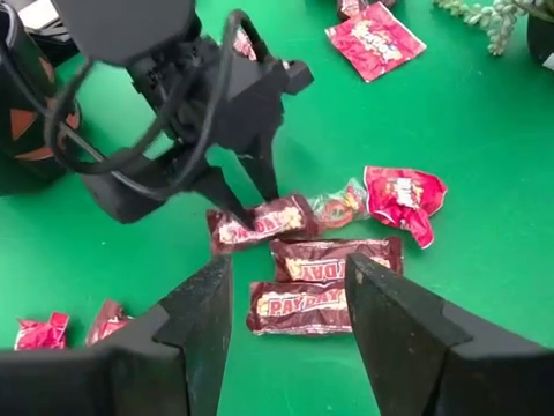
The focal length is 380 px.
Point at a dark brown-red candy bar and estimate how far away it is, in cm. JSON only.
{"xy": [294, 307], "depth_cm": 27.7}
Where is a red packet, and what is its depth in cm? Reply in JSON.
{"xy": [373, 41], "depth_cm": 39.7}
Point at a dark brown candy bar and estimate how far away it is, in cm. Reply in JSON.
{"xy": [309, 260], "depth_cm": 29.4}
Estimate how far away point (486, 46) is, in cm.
37.4
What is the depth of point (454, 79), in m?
0.36
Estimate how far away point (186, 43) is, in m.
0.23
